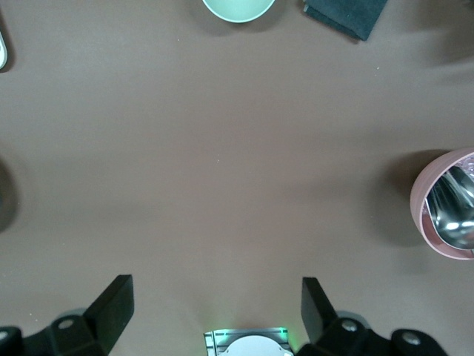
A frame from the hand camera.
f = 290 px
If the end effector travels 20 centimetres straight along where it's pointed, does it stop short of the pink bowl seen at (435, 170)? yes
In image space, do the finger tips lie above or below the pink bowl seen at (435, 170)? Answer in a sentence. The finger tips appear below the pink bowl seen at (435, 170) in the photo.
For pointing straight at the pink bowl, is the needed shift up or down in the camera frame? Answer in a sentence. To face the pink bowl head-on, the arm should shift in its camera frame up.
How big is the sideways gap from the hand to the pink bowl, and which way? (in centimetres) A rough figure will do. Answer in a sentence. The TCP must translate sideways to align with the pink bowl, by 33 centimetres right.
